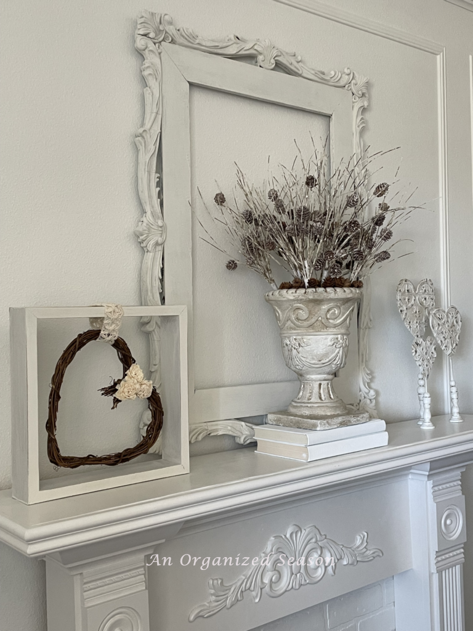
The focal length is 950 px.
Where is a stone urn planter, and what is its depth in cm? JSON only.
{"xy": [316, 353], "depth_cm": 172.9}
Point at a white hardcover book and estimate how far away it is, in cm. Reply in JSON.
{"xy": [323, 447], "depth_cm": 167.1}
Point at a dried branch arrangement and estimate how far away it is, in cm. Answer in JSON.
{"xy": [311, 222], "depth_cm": 172.6}
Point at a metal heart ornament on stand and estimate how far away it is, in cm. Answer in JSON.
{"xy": [448, 346], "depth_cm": 204.4}
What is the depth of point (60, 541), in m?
1.367
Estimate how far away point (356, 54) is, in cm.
204.3
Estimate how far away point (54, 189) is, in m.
1.606
